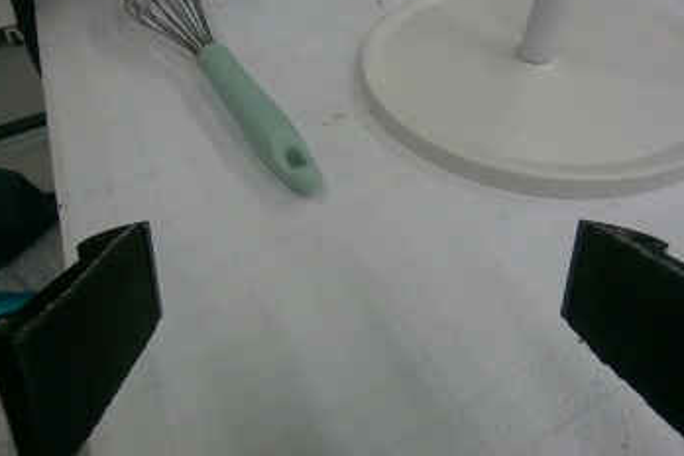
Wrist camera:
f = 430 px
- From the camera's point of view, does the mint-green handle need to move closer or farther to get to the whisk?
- Farther.
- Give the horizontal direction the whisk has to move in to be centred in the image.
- Right.
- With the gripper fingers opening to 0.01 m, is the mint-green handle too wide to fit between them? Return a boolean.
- True
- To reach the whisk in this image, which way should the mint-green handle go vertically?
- Up.
